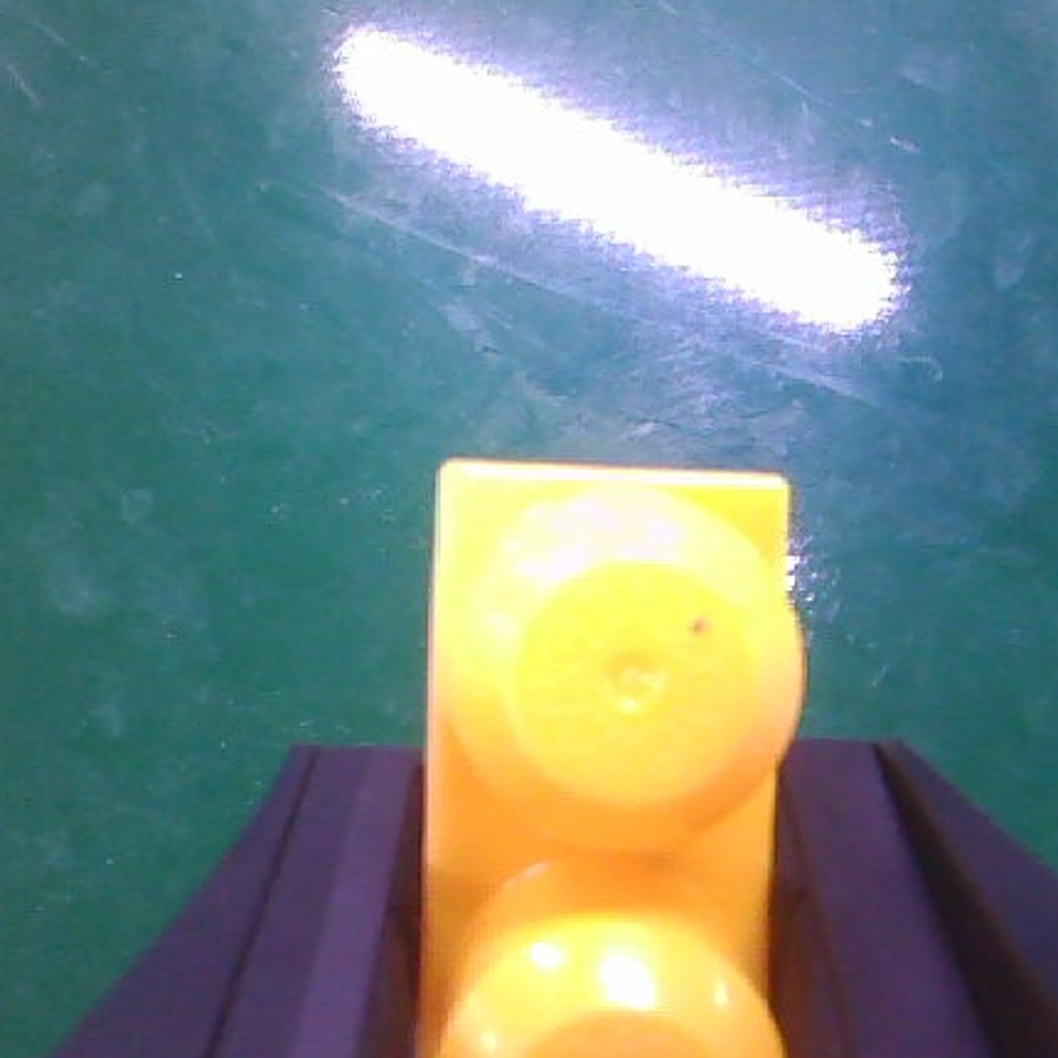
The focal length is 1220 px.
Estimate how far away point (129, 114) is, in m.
0.33
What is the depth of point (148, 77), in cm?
33.8
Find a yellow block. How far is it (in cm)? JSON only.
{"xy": [613, 628], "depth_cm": 9.0}
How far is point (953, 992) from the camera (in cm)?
8.5
